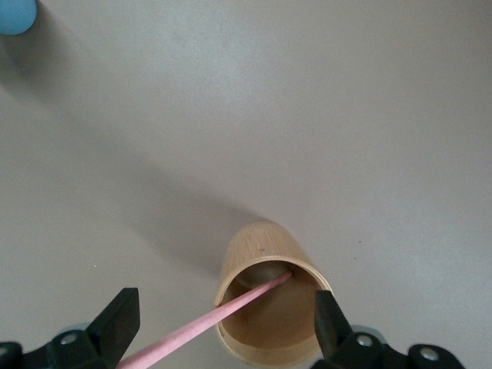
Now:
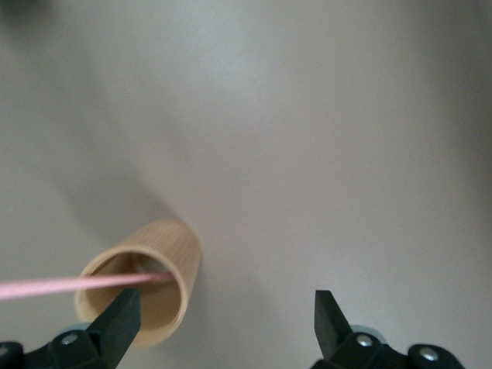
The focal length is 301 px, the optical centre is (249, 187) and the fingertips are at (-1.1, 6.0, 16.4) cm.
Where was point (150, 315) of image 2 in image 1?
[290, 325]
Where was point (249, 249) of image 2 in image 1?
[346, 225]
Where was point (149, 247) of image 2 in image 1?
[275, 253]
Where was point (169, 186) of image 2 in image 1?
[242, 188]
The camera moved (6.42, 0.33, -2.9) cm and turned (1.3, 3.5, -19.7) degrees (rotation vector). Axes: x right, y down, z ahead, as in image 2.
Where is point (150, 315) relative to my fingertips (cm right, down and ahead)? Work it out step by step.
In image 1: (290, 325)
Lens distortion: small
Without the rotation = (290, 325) rotated by (-1.3, -3.5, 19.7) degrees = (222, 336)
Disparity in x = 222 − 150 = 72 px
Pixels from centre = 222 − 249 = -27 px
Depth = (focal length × move right − pixels from centre × move ahead) / disparity = (301 × 6.42 − (-27) × (-2.9)) / 72 = (1932.42 − 78.3) / 72 = 1854.12 / 72 = 25.8 cm
Right of the camera ≈ -8.6 cm
Down from the camera ≈ 11.1 cm
From the fingertips = (right, down, depth) − fingertips = (-8.6, 11.1, 25.8) − (-1.1, 6.0, 16.4) = (-7.5, 5.1, 9.4) cm
Between the fingers? no
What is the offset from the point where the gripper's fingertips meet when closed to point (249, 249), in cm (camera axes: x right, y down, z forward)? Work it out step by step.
In image 1: (346, 225)
Lens distortion: small
Without the rotation = (346, 225) rotated by (-1.3, -3.5, 19.7) degrees = (308, 258)
Disparity in x = 308 − 249 = 59 px
Pixels from centre = 308 − 249 = 59 px
Depth = (focal length × move right − pixels from centre × move ahead) / disparity = (301 × 6.42 − 59 × (-2.9)) / 59 = (1932.42 − (-171.1)) / 59 = 2103.52 / 59 = 35.7 cm
Right of the camera = (x − centre x) × depth / focal length = (249 − 249) × 35.7 / 301 = 0.0 cm
Down from the camera = (y − centre y) × depth / focal length = (249 − 187) × 35.7 / 301 = 7.4 cm
From the fingertips = (right, down, depth) − fingertips = (0.0, 7.4, 35.7) − (-1.1, 6.0, 16.4) = (1.1, 1.4, 19.3) cm
Between the fingers? no
